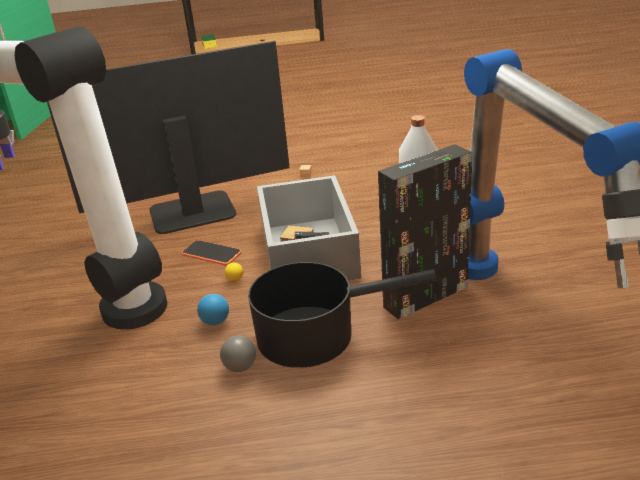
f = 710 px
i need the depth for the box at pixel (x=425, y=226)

4.6 ft

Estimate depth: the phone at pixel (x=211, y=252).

5.7 ft

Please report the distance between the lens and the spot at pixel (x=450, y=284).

4.9 ft

